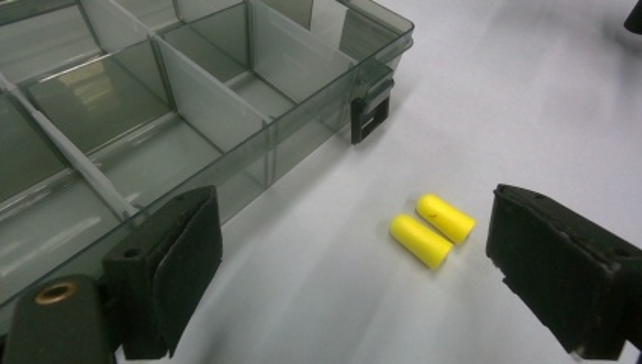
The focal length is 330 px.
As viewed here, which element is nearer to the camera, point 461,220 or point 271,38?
point 461,220

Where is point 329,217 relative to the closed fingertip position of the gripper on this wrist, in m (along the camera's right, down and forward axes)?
(-0.006, 0.008, 0.027)

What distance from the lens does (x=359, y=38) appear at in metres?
0.18

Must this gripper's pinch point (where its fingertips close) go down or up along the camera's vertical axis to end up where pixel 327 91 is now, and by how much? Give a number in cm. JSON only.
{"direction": "up", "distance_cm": 4.2}

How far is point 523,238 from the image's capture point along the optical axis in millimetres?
77

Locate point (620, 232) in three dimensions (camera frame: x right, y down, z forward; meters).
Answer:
(0.146, 0.025, 0.159)

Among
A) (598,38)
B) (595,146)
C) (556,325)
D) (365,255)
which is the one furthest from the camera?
(598,38)

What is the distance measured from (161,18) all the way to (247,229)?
0.15m

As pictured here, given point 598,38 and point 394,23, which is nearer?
point 394,23

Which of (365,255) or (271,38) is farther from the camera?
(271,38)

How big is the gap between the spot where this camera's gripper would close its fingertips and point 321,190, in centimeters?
3.6

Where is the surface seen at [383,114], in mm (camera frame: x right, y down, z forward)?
(31, -34, 165)

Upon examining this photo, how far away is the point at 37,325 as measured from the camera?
0.157ft

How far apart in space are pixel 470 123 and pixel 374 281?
0.11 m

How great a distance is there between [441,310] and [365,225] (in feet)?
0.14

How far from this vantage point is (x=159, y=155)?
0.14 metres

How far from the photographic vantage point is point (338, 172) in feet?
0.51

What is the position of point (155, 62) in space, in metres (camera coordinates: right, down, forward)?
(-0.067, -0.048, 0.133)

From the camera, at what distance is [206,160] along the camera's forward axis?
14.6 cm

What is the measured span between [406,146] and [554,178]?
82mm

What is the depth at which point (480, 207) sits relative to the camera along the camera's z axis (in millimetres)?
156

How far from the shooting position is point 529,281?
0.250 feet

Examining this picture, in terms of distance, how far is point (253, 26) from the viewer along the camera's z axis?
0.16m

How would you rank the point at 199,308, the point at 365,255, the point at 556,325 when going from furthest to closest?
1. the point at 365,255
2. the point at 199,308
3. the point at 556,325

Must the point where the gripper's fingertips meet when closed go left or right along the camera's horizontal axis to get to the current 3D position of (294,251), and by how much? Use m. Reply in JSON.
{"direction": "left", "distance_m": 0.020}

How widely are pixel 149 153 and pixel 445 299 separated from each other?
137mm

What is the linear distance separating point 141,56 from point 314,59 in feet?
0.23
